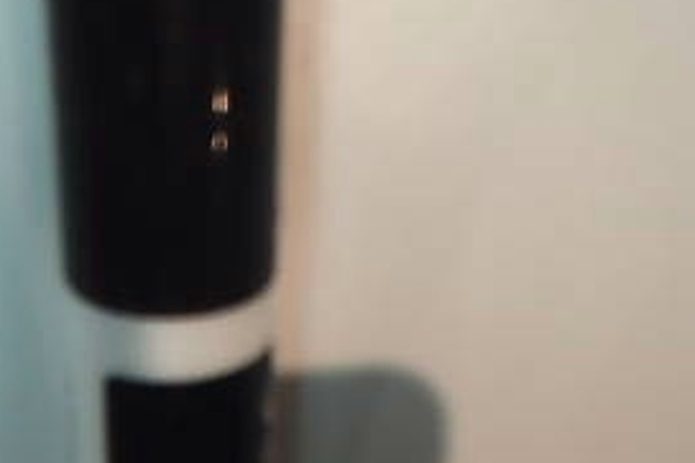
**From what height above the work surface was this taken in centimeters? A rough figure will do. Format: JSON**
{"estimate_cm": 8}

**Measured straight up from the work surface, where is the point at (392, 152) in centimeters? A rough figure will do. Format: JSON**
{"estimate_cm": 0}

